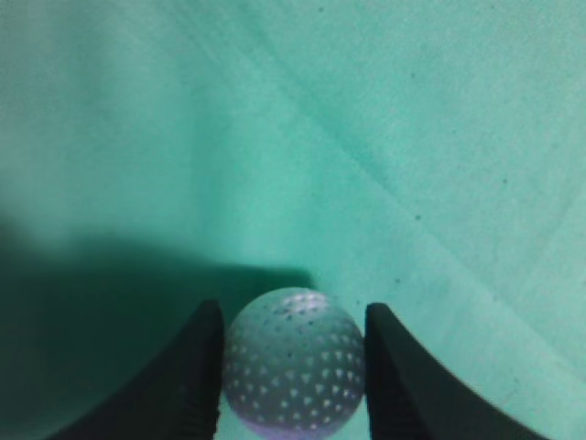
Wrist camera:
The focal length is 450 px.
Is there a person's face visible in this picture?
No, there is no face in view.
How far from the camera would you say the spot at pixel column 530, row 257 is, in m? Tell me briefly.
0.143 meters from the camera.
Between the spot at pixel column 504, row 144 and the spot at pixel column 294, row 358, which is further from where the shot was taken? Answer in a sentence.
That would be the spot at pixel column 504, row 144.
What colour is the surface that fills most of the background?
It is a teal green.
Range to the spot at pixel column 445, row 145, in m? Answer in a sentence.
The camera is 0.135 meters from the spot at pixel column 445, row 145.
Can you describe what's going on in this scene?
Two dark gripper fingers reach in from the bottom of the view, with a rounded, pale greenish object covered in small spots between them. Behind it is a teal surface with faint creases and scattered specks, and a dark shadow falls across the lower left.
